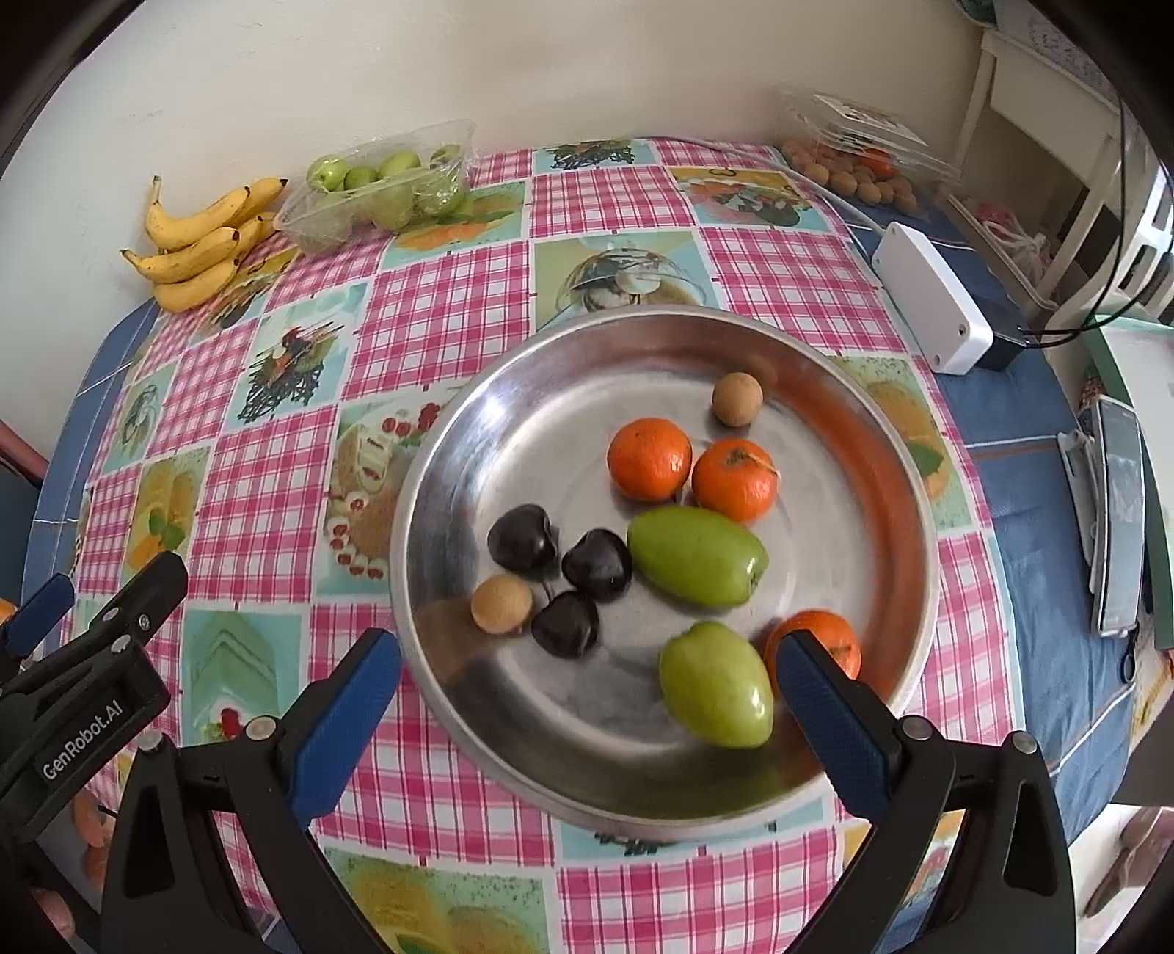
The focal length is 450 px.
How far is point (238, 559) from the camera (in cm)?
21.2
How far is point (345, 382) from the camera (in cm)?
25.2
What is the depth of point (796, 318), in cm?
24.2
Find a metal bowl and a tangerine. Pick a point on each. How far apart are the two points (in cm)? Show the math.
Metal bowl: pixel (585, 740), depth ≈ 16.5 cm
Tangerine: pixel (650, 452), depth ≈ 18.2 cm
Difference in the image plane ≈ 12.0 cm
Depth difference = 18.2 − 16.5 = 1.7 cm
Total distance = √(difference in the image plane² + depth difference²) = √(12.0² + 1.7²) = 12.1 cm
